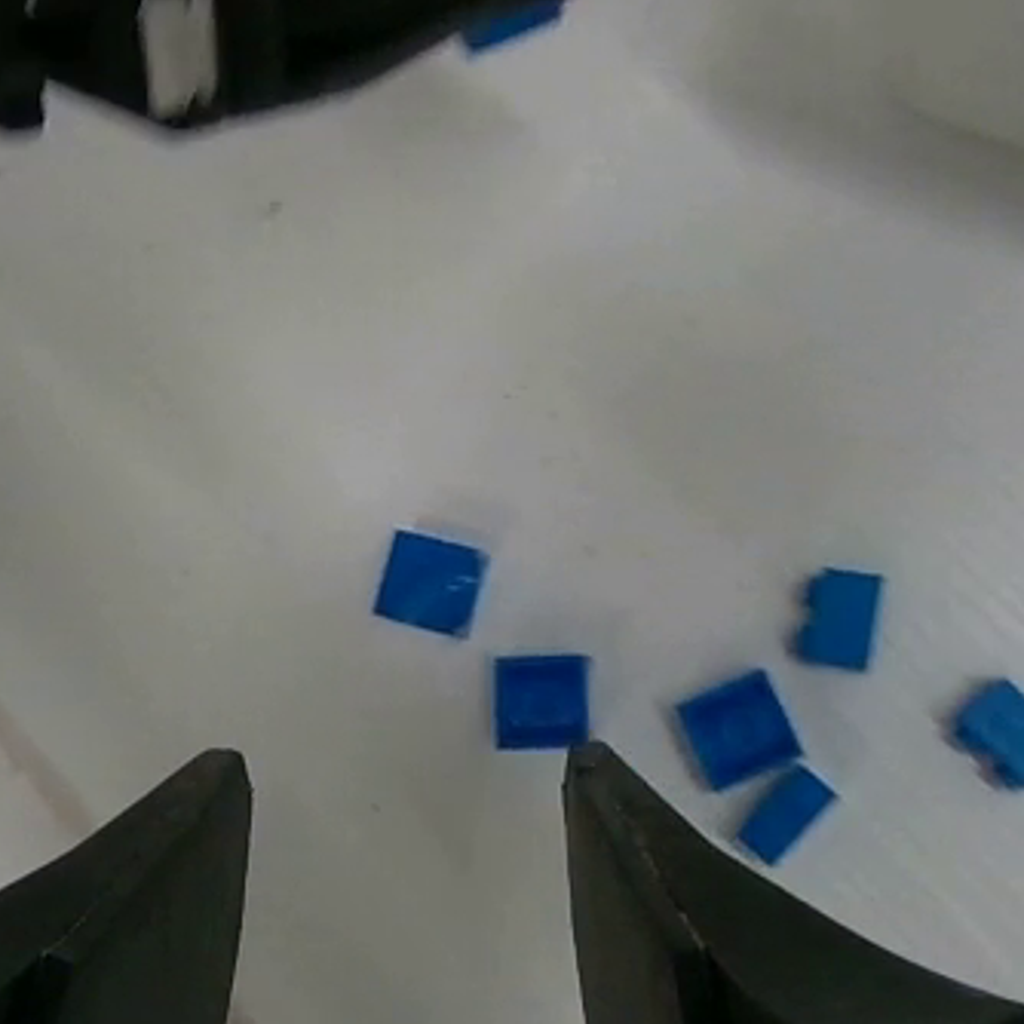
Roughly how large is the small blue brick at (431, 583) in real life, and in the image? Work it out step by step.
Real span ~ 1.6 cm
Edge pixels: (386, 570), (475, 596)
Apparent span = sqrt((475 - 386)**2 + (596 - 570)**2) = 93 px
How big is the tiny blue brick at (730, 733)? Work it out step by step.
Real span ~ 1.6 cm
Edge pixels: (690, 750), (784, 711)
Apparent span = sqrt((784 - 690)**2 + (750 - 711)**2) = 102 px
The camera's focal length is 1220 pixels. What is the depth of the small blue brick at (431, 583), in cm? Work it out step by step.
Depth = focal length * real span / apparent span = 1220 * 1.6 / 93 = 21.0 cm
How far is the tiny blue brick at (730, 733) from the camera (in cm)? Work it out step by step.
Depth = focal length * real span / apparent span = 1220 * 1.6 / 102 = 19.1 cm
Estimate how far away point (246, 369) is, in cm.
23.3
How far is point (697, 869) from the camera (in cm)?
10.0
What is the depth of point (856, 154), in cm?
20.6
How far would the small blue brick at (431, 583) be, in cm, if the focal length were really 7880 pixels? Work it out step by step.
Depth = focal length * real span / apparent span = 7880 * 1.6 / 93 = 135.6 cm
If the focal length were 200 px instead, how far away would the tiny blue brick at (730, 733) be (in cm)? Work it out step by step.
Depth = focal length * real span / apparent span = 200 * 1.6 / 102 = 3.1 cm
